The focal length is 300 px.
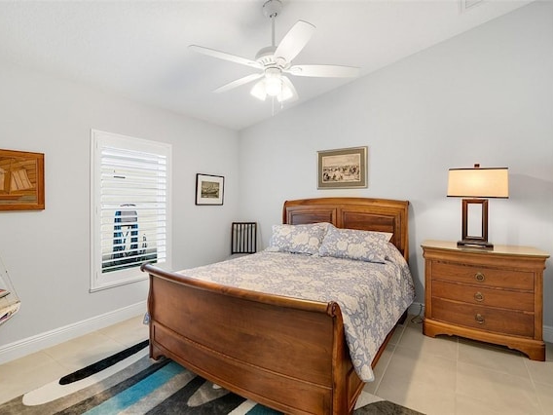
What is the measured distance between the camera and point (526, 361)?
2494 mm

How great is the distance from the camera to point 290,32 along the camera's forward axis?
1.81 metres

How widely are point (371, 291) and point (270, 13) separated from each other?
7.44ft

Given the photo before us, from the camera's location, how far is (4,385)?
213cm

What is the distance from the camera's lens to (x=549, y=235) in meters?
2.88

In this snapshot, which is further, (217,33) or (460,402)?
(217,33)

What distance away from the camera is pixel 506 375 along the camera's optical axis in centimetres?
231

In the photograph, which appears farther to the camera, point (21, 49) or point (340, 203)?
point (340, 203)

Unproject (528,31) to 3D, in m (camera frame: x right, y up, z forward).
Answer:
(2.43, 1.70, 2.94)

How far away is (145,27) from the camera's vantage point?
2.31m

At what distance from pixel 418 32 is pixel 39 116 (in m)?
3.71

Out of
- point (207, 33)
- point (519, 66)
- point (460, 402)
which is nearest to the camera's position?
point (460, 402)

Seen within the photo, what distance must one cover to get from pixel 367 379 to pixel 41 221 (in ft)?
9.50

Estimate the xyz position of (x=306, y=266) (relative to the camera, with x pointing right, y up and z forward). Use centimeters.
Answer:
(28, -57, 289)

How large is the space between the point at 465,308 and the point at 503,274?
0.44 meters

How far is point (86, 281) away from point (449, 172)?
3.78 m

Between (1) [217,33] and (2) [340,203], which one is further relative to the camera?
(2) [340,203]

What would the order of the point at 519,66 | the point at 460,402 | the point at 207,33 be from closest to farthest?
the point at 460,402, the point at 207,33, the point at 519,66

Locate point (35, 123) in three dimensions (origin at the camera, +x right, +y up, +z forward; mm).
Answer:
(-2114, 738, 2585)

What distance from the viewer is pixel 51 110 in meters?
2.68

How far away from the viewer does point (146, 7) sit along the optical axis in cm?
213

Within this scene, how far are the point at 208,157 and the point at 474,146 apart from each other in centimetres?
329

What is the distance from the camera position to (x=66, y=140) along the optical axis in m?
2.79
